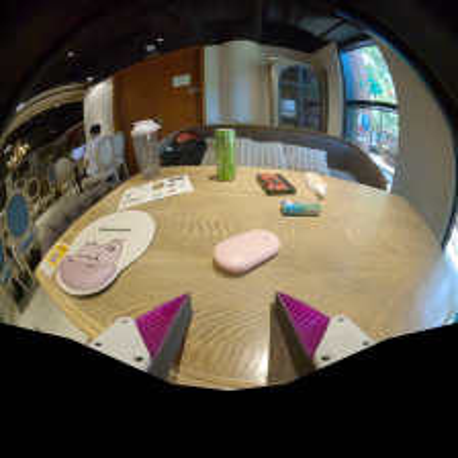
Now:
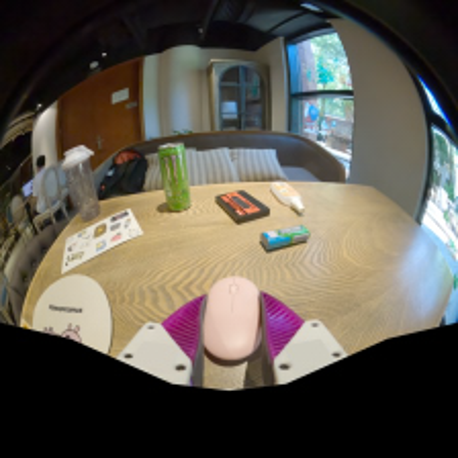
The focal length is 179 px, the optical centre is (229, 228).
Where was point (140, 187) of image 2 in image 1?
[197, 163]
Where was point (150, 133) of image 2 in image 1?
[211, 120]
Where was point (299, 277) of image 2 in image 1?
[301, 235]
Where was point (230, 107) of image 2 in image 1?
[289, 105]
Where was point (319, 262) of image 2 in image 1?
[323, 231]
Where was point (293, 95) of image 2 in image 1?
[348, 102]
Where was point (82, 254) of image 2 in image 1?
[140, 199]
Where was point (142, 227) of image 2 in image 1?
[193, 187]
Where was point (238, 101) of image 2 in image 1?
[296, 100]
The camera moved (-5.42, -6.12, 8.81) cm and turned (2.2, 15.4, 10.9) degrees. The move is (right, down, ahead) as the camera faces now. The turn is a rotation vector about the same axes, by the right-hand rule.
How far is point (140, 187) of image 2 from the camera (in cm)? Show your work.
In image 1: (197, 163)
Lens distortion: too large to triangulate
Estimated depth: about 107.1 cm
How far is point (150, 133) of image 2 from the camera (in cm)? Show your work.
In image 1: (211, 120)
Lens distortion: too large to triangulate
Estimated depth: about 228.8 cm
